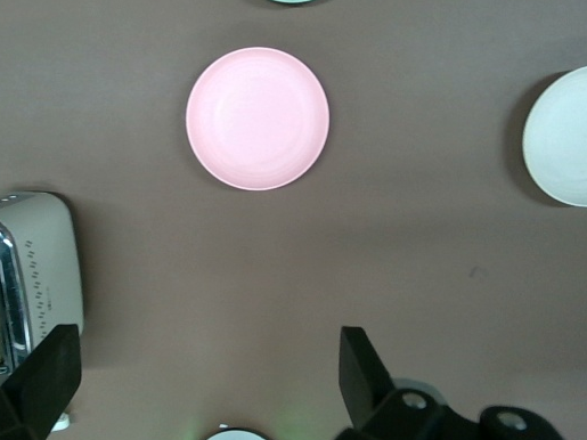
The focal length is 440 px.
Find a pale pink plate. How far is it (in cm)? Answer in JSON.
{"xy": [257, 117], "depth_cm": 63.6}
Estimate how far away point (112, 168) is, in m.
0.66
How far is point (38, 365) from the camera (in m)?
0.12
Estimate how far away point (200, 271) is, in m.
0.68
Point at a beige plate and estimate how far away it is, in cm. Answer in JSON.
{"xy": [564, 136], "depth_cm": 60.3}
